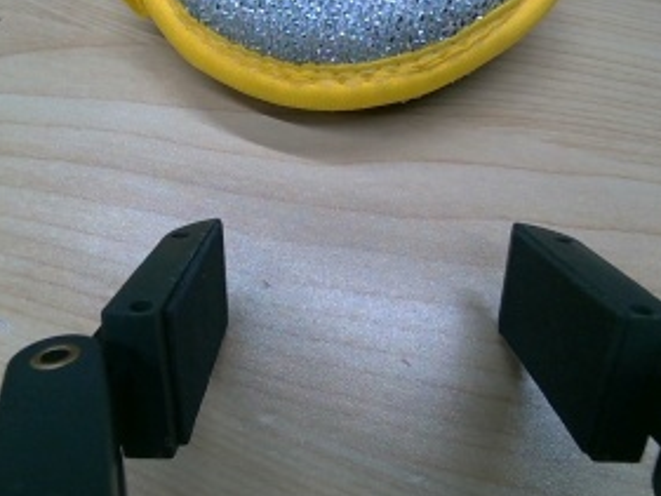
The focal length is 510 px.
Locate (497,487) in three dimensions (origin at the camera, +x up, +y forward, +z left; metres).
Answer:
(-0.045, 0.096, -0.031)

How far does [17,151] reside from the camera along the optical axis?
126mm

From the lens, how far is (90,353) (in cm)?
6.3

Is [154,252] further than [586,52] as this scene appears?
No

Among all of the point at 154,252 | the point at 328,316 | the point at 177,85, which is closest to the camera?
the point at 154,252

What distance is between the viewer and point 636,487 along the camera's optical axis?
3.84 inches

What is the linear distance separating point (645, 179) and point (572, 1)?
7.0cm

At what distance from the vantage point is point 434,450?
0.099 metres

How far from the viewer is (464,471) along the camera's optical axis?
0.320ft

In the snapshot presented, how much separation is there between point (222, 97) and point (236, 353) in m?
0.071

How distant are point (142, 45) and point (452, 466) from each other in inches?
5.32

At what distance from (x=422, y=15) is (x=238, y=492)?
0.106 metres

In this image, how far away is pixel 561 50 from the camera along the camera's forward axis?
0.499 ft

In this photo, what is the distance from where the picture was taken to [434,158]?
0.131 meters

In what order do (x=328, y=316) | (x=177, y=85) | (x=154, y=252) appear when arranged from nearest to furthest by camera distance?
(x=154, y=252)
(x=328, y=316)
(x=177, y=85)

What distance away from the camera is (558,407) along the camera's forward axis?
3.14 inches

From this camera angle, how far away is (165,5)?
0.418 feet

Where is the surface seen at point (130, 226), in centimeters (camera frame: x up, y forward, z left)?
(0.5, 11.8, 4.6)

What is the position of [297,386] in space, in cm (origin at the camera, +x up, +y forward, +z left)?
(-2.8, 10.3, 0.7)

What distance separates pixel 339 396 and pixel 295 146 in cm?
6.3

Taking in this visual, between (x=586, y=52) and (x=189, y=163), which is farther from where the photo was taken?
(x=586, y=52)

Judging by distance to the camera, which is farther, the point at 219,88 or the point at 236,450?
the point at 219,88

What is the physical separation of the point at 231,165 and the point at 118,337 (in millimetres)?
70
